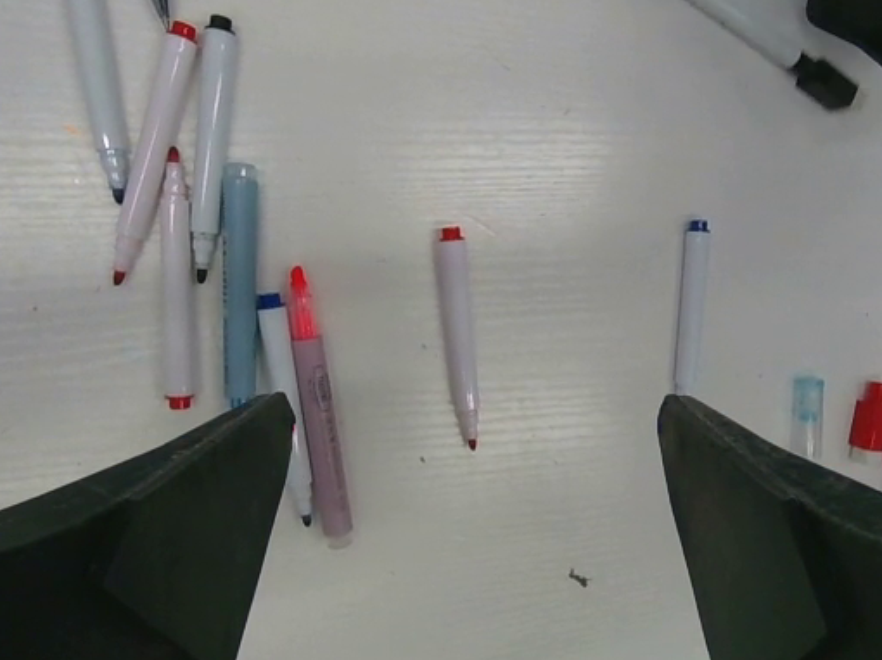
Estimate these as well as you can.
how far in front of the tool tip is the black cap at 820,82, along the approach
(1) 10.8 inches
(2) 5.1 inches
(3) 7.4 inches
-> 3
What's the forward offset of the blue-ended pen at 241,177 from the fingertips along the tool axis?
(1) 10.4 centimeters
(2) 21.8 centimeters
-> 1
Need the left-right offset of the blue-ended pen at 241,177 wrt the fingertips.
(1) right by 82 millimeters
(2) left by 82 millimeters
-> 2
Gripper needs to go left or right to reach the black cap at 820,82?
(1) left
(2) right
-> 2
